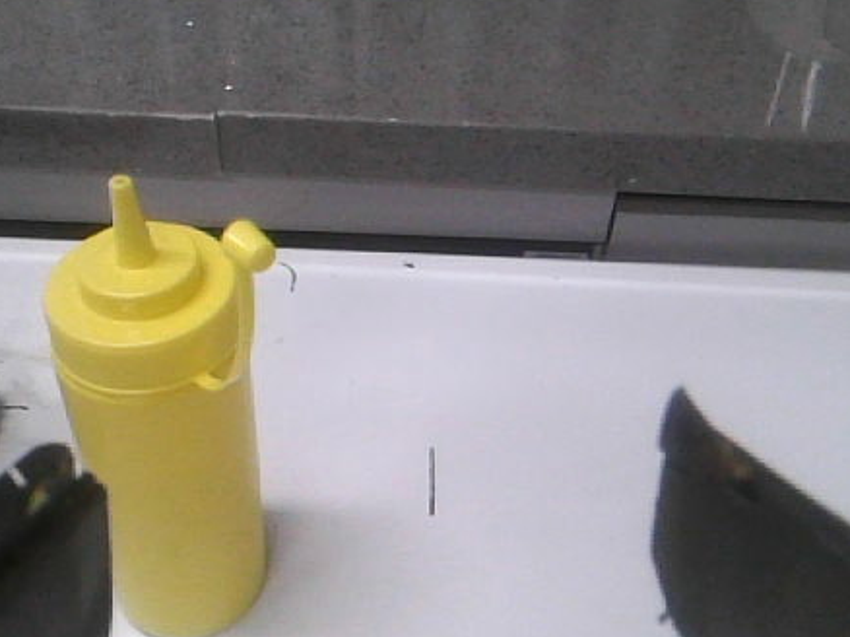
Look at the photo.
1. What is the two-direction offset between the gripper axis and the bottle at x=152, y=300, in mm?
left by 64mm, down by 43mm
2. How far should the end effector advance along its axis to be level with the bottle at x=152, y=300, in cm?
roughly 15.9cm
